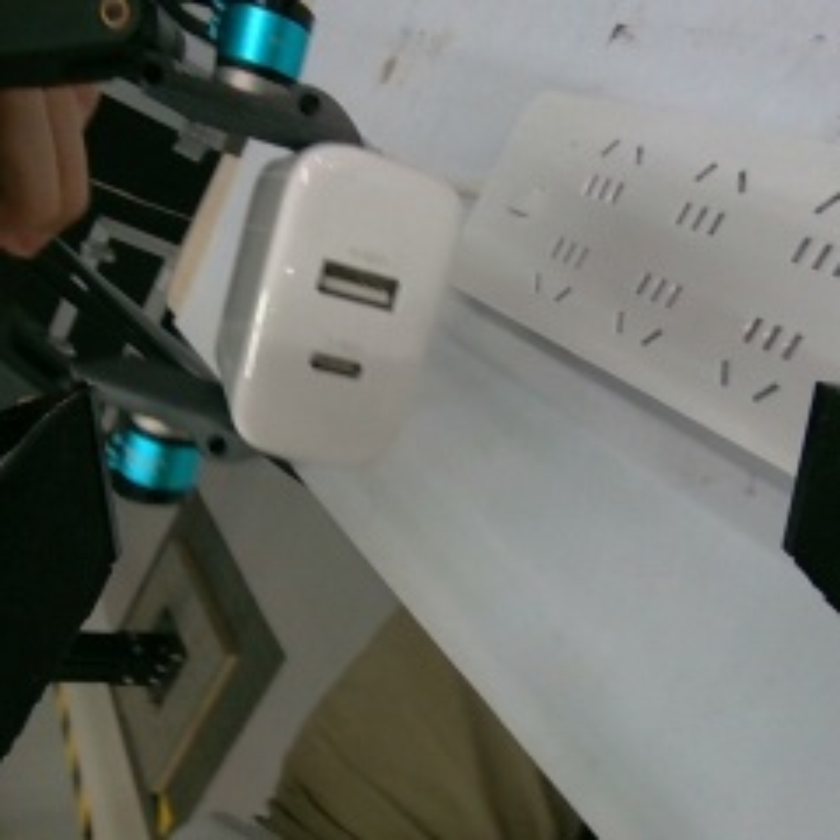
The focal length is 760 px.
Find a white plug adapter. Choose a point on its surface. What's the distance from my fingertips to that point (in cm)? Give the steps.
Where the fingertips would meet: pixel (433, 463), depth ~ 11.2 cm
White plug adapter: pixel (355, 218), depth ~ 12.2 cm
Ahead = object depth - fingertip depth = 12.2 - 11.2 = 1.0 cm
Right of the fingertips ~ -1.2 cm
Down from the fingertips ~ -3.9 cm
Distance = sqrt(ahead**2 + right**2 + down**2) = sqrt(1.0**2 + (-1.2)**2 + (-3.9)**2) = 4.2 cm
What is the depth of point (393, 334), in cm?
12.9
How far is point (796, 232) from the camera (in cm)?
21.5
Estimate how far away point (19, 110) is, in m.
0.170
